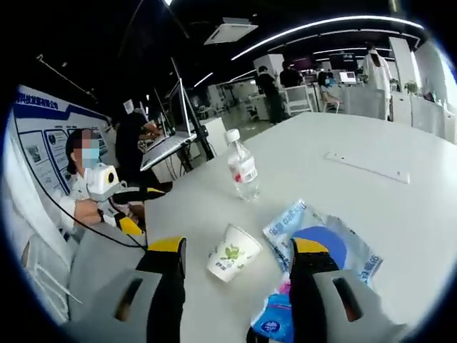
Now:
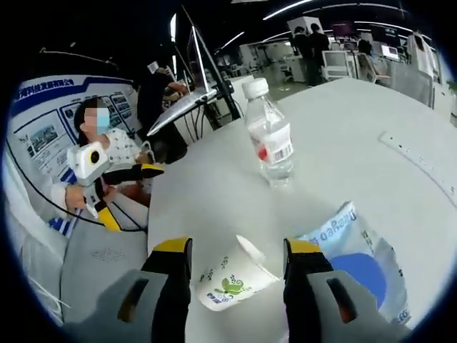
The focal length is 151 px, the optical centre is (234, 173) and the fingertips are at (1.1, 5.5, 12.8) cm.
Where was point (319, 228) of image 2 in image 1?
[280, 215]
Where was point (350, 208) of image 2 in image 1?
[300, 201]
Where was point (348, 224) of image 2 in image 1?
[301, 211]
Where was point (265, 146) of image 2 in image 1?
[239, 171]
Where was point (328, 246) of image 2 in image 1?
[291, 227]
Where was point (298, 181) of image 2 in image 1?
[262, 194]
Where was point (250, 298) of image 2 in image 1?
[245, 267]
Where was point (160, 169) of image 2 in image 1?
[161, 192]
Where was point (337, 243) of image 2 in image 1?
[296, 224]
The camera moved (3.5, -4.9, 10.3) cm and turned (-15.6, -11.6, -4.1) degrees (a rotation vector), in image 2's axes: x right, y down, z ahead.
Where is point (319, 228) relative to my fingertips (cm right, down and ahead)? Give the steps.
In image 1: (280, 215)
Lens distortion: too large to triangulate
Estimated depth ≈ 15.0 cm
Right of the camera ≈ 10.1 cm
Down from the camera ≈ 6.5 cm
Offset = (right, down, depth) − fingertips = (10.1, 6.5, 15.0) − (1.1, 5.5, 12.8) = (9.0, 1.0, 2.2) cm
Would closing now pinch that exact spot? no
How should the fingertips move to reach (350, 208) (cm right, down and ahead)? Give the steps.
In image 1: (300, 201)
Lens distortion: too large to triangulate
Estimated depth ≈ 14.5 cm
Right of the camera ≈ 14.6 cm
Down from the camera ≈ 4.4 cm
Offset = (right, down, depth) − fingertips = (14.6, 4.4, 14.5) − (1.1, 5.5, 12.8) = (13.5, -1.1, 1.7) cm
Would closing now pinch that exact spot? no
